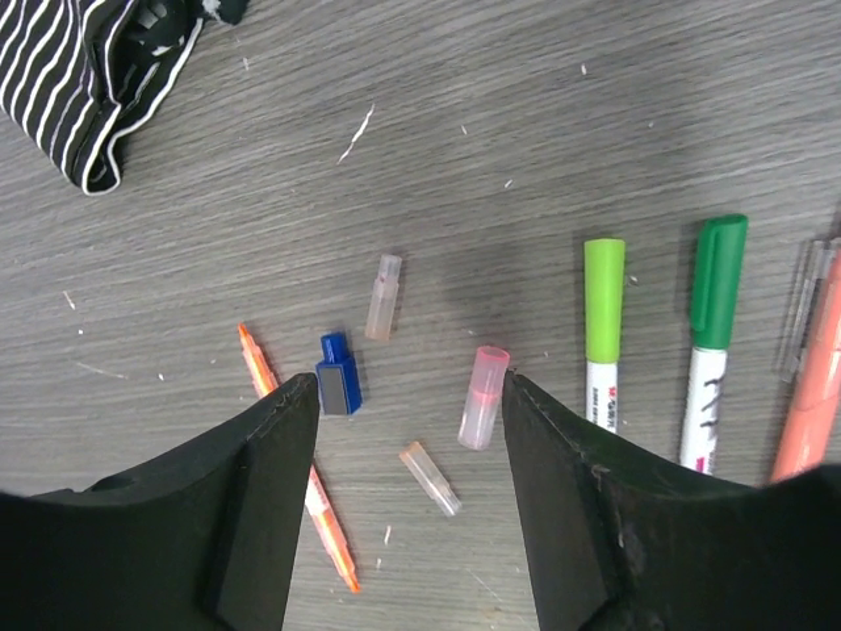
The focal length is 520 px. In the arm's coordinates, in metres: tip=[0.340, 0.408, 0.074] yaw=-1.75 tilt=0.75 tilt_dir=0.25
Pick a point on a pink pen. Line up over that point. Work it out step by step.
Pink pen: at (810, 420)
Going straight down, the gripper lands at: (460, 339)
Offset right in the picture ≈ 0.115 m
Offset up in the picture ≈ -0.015 m
Picture right, in the arm's axes = (cos(yaw), sin(yaw)) = (cos(-1.75), sin(-1.75)) = (-0.178, -0.984)
Picture up, in the arm's axes = (-sin(yaw), cos(yaw)) = (0.984, -0.178)
Move = offset right · picture right + offset up · picture up = 0.115 · (-0.178, -0.984) + (-0.015) · (0.984, -0.178) = (-0.035, -0.110) m
Target = tip + move = (0.340, 0.408) + (-0.035, -0.110) = (0.305, 0.298) m
Distance to move = √((-0.035)² + (-0.110)²) = 0.115 m
Lined up already (within 0.02 m)? 0.115 ≥ 0.02, so no
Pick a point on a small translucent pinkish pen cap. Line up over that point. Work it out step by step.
Small translucent pinkish pen cap: at (492, 360)
Going straight down, the gripper lands at: (460, 339)
Offset right in the picture ≈ 0.015 m
Offset up in the picture ≈ -0.005 m
Picture right, in the arm's axes = (cos(yaw), sin(yaw)) = (cos(-1.75), sin(-1.75)) = (-0.178, -0.984)
Picture up, in the arm's axes = (-sin(yaw), cos(yaw)) = (0.984, -0.178)
Move = offset right · picture right + offset up · picture up = 0.015 · (-0.178, -0.984) + (-0.005) · (0.984, -0.178) = (-0.008, -0.014) m
Target = tip + move = (0.340, 0.408) + (-0.008, -0.014) = (0.332, 0.394) m
Distance to move = √((-0.008)² + (-0.014)²) = 0.016 m
Lined up already (within 0.02 m)? 0.016 < 0.02, so yes
